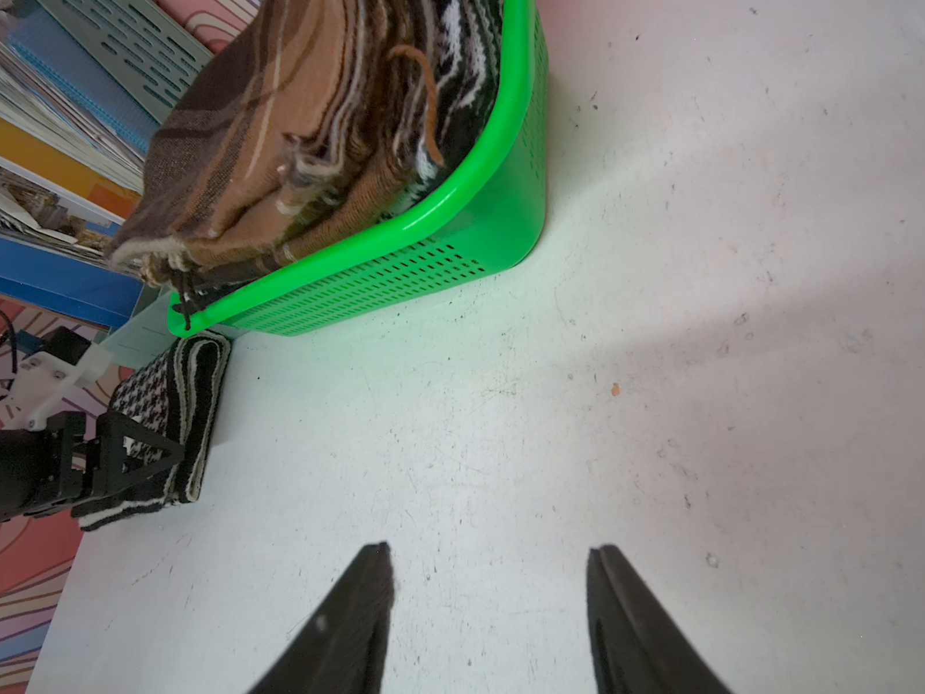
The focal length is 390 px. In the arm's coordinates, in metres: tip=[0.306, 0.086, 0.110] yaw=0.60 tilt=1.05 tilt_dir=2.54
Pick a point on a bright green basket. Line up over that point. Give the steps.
Bright green basket: pixel (466, 235)
Spot straight below the gripper: (621, 566)
Offset right in the image ≈ -0.044 m
Offset up in the image ≈ 0.148 m
Image right, in the arm's axes = (cos(yaw), sin(yaw)) = (cos(0.60), sin(0.60)) = (0.825, 0.565)
Image up, in the arm's axes = (-sin(yaw), cos(yaw)) = (-0.565, 0.825)
Move = offset right × image right + offset up × image up = -0.044 × (0.825, 0.565) + 0.148 × (-0.565, 0.825) = (-0.120, 0.097) m
Goal = tip + move = (0.306, 0.086) + (-0.120, 0.097) = (0.186, 0.183) m
Length of the move = √((-0.120)² + 0.097²) = 0.154 m
Lined up before the move (within 0.02 m)? 0.154 ≥ 0.02, so no
